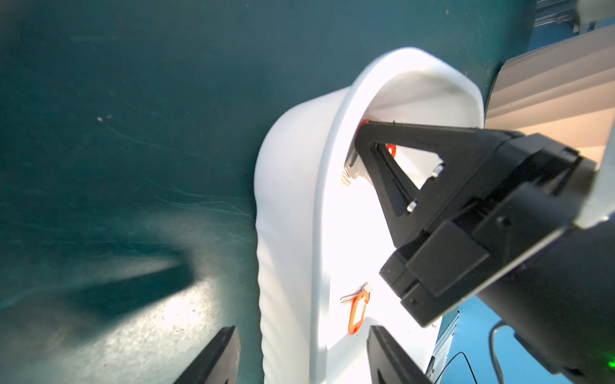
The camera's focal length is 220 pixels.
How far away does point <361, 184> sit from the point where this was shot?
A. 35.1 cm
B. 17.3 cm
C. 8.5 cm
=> B
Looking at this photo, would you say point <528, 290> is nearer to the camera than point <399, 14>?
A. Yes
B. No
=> A
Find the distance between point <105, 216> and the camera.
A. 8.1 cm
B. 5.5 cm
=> A
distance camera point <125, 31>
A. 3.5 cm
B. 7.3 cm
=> B
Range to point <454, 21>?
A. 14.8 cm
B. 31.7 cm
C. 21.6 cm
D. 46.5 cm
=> C
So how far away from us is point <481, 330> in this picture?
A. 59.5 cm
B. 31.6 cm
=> A
